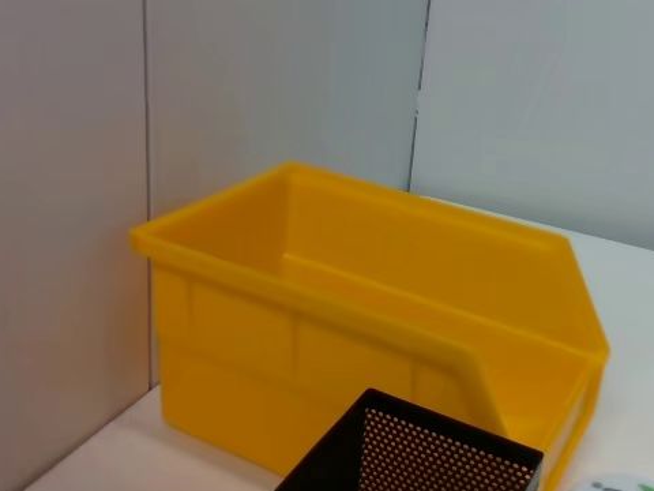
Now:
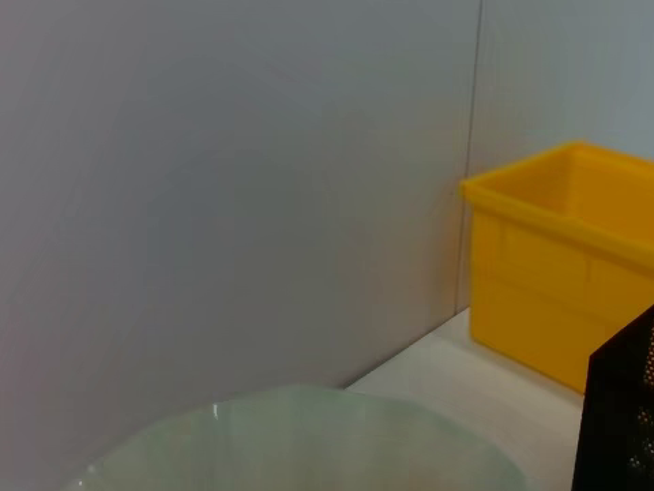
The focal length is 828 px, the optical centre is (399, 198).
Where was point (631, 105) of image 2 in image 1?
[366, 112]
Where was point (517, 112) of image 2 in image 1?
[215, 130]
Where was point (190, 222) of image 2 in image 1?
out of view
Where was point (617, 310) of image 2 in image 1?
[333, 386]
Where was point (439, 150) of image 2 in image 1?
[98, 189]
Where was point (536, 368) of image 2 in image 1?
[246, 458]
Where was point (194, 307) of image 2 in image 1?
out of view
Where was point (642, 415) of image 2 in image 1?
out of view
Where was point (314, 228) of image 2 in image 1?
out of view
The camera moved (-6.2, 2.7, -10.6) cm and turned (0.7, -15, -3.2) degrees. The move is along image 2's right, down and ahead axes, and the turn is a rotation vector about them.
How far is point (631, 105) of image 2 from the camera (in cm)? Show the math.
In image 1: (366, 112)
Lens distortion: small
Corrected for the turn = (366, 112) rotated by (-0.7, 15, 3.2) degrees = (590, 125)
Shift in x = 590 - 631 = -41 px
Pixels from centre = 590 - 399 = 191 px
Depth = (focal length * move right - pixels from centre * move ahead) / shift = (828 * (-6.2) - 191 * (-10.6)) / (-41) = (-5133.6 - (-2024.6)) / (-41) = -3109 / (-41) = 75.8 cm
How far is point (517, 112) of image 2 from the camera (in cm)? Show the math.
In image 1: (215, 130)
Lens distortion: small
Corrected for the turn = (215, 130) rotated by (-0.7, 15, 3.2) degrees = (438, 138)
Shift in x = 438 - 517 = -79 px
Pixels from centre = 438 - 399 = 39 px
Depth = (focal length * move right - pixels from centre * move ahead) / shift = (828 * (-6.2) - 39 * (-10.6)) / (-79) = (-5133.6 - (-413.4)) / (-79) = -4720.2 / (-79) = 59.7 cm
